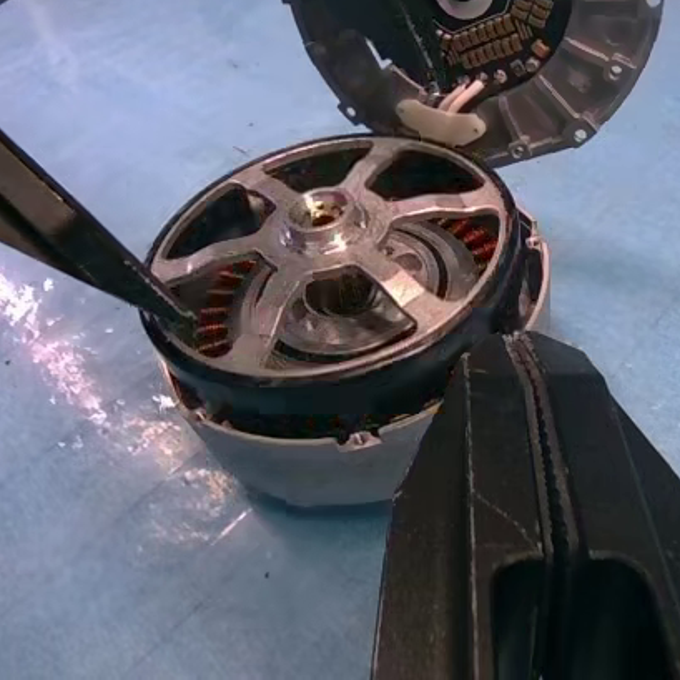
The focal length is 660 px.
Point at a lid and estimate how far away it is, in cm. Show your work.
Pixel: (476, 19)
Edges: (298, 24), (657, 24)
Size in the image = 657 - 298 = 359 px
Physical size: about 8.8 cm
Depth = focal length * physical size / size in the image = 660 * 8.8 / 359 = 16.2 cm
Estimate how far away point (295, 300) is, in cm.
14.2
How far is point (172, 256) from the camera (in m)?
0.16
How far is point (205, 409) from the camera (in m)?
0.14
